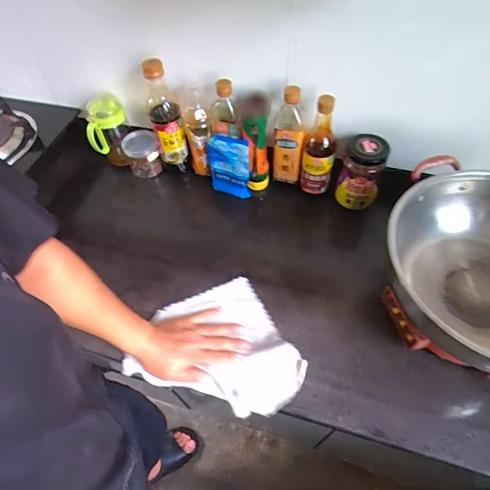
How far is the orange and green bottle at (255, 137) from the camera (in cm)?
78.7
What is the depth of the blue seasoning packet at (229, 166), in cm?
81.5
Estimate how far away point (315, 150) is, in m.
0.724
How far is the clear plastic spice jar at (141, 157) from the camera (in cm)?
90.2
